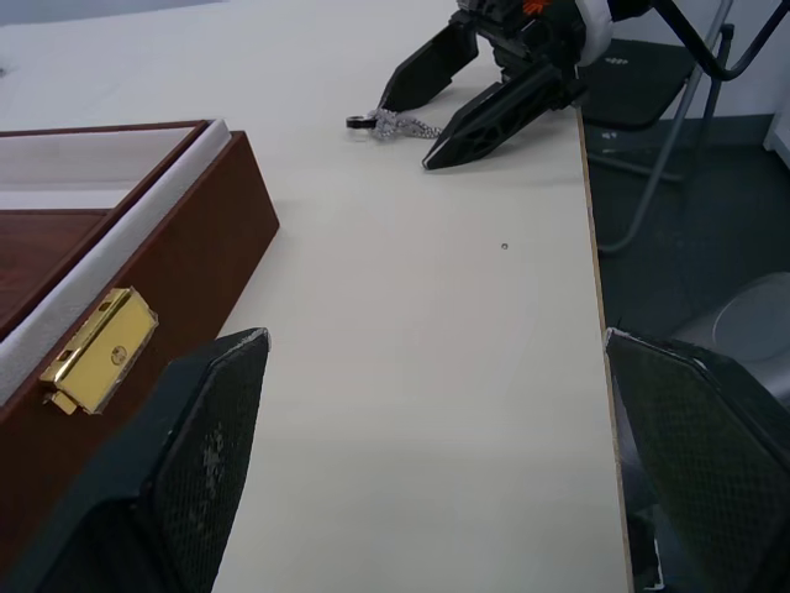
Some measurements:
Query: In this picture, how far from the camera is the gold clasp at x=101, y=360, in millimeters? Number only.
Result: 132
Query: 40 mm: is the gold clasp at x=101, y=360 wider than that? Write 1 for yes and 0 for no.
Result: 0
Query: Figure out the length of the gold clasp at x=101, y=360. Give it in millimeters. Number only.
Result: 37
